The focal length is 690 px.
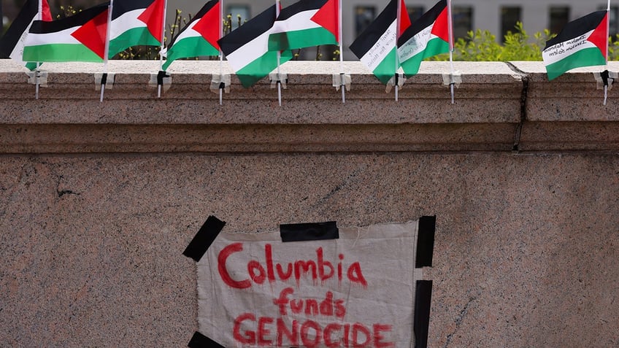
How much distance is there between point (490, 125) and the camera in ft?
10.2

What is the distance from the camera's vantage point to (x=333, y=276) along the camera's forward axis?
316 centimetres

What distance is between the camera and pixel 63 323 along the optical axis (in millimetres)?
3137

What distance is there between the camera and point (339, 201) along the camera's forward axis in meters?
3.13

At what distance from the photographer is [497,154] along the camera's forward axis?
3.15 m

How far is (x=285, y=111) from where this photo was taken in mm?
2955

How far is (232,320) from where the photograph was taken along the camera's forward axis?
3.17 m

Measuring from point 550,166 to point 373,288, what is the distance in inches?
38.6

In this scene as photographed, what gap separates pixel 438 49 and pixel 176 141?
1.19 m

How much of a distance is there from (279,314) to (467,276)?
0.88 meters

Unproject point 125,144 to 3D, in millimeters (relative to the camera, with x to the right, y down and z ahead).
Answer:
(-802, -130, 3025)

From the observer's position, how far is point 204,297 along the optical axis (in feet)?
10.3

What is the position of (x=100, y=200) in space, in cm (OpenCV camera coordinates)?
(-92, 12, 305)

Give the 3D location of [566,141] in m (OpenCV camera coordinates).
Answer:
(1.17, -0.15, 3.16)

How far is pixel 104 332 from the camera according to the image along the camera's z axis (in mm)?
3150

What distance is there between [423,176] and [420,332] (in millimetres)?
729

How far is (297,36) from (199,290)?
47.7 inches

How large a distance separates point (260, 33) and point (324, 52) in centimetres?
1794
